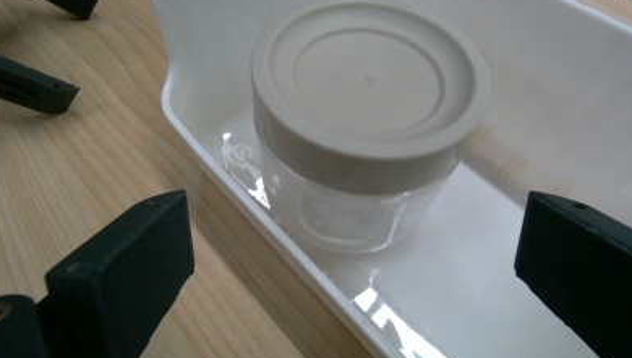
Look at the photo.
Query: How much distance lies between the spot at (482, 225) and the spot at (380, 7), point to point? In metres, please. Roughly is fine.
Result: The estimated distance from the spot at (380, 7) to the spot at (482, 225) is 0.12 m.
Query: Order the spot at (352, 319) and the spot at (482, 225) by distance to the camera: which is closest?
Result: Checking the spot at (352, 319) against the spot at (482, 225), the one with less depth is the spot at (352, 319).
Query: What is the depth value of the spot at (558, 281)? In metres, please. Roughly is fine.
Result: Relative to the camera, the spot at (558, 281) sits at a depth of 0.08 m.
